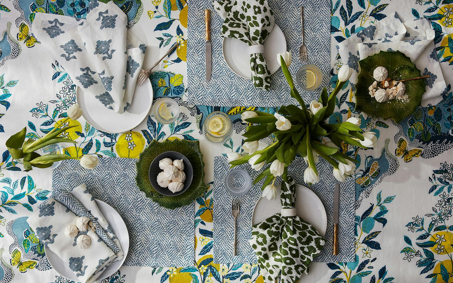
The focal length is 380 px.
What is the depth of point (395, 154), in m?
1.244
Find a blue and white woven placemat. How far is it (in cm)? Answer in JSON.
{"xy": [136, 212], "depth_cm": 124.5}
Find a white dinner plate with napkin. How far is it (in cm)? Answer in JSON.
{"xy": [117, 231], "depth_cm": 123.9}
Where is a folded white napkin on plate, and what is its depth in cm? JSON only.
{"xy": [401, 42], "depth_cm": 120.5}
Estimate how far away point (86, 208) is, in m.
1.230
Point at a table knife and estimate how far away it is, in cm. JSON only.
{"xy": [208, 44], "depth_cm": 122.4}
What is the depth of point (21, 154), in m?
1.044
